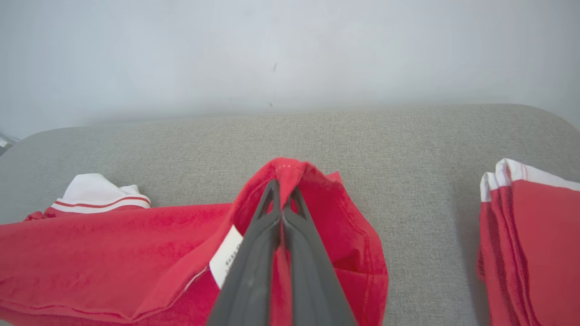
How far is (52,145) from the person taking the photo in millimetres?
408

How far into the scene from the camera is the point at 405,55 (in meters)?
0.374

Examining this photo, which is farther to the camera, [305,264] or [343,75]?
[343,75]

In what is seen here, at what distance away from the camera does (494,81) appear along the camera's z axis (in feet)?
1.278

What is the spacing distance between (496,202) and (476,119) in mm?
183

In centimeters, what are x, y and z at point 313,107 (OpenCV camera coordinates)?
(5.3, -12.0, 49.3)

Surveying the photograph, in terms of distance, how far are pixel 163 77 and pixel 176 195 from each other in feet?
1.011

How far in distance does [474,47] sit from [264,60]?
35.0cm

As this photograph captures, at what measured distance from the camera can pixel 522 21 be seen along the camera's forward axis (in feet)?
0.995

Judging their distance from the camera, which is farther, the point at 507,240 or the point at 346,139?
the point at 346,139

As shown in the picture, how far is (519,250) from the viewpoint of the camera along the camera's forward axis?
0.153 metres

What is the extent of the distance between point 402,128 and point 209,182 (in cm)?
26.5

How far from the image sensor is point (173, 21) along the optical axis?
36.1 centimetres

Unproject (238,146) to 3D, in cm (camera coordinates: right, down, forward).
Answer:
(-7.3, -2.2, 31.9)

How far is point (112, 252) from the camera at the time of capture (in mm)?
219

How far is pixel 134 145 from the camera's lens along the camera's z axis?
0.356 metres

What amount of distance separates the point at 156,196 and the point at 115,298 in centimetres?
11.9

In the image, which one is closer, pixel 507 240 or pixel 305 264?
pixel 305 264

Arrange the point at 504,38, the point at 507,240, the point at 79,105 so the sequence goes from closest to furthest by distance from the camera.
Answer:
the point at 507,240 → the point at 504,38 → the point at 79,105

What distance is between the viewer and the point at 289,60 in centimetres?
40.6

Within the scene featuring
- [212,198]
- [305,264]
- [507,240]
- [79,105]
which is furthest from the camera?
[79,105]

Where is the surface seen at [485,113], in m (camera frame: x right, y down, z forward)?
(0.276, -0.068, 0.305)

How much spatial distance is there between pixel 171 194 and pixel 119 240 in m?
0.073
